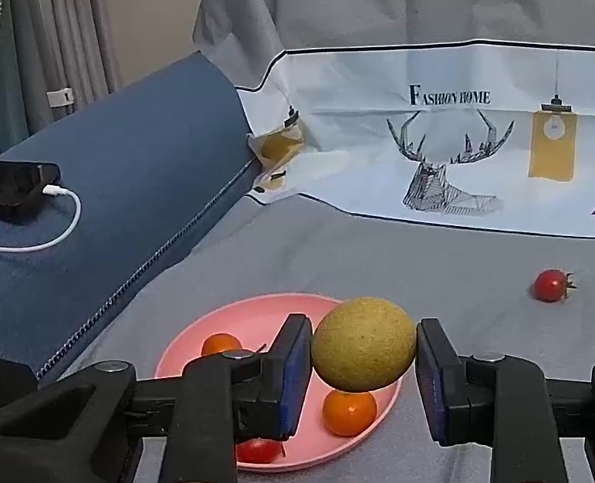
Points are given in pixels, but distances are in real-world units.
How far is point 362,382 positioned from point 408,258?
19.64 inches

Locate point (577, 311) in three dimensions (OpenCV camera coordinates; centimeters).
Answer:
(25.9, 6.9, 49.4)

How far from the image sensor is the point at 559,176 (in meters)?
0.695

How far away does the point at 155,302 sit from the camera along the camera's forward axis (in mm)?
555

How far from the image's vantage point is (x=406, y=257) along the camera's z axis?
0.616m

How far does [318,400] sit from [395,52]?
51.8cm

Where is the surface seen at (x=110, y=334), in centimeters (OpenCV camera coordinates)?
(-17.4, 8.7, 51.3)

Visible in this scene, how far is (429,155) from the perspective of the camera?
0.773 meters

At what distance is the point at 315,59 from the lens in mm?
798

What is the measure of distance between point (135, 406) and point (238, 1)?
81.1 cm

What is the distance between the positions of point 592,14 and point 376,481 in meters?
0.632

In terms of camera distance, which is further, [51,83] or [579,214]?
[51,83]

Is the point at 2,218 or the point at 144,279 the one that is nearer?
the point at 2,218

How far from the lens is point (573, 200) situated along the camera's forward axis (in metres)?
0.652

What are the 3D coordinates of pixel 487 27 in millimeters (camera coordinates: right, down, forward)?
(250, -285, 704)

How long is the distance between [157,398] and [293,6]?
2.559ft

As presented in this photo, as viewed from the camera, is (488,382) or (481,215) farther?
(481,215)

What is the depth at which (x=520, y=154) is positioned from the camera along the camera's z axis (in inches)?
28.72

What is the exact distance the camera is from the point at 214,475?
0.218ft

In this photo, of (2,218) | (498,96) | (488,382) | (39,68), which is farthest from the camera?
(39,68)

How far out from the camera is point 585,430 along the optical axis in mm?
86

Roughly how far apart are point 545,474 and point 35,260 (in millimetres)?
460

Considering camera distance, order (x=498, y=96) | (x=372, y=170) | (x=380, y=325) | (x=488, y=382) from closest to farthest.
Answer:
(x=488, y=382) → (x=380, y=325) → (x=498, y=96) → (x=372, y=170)
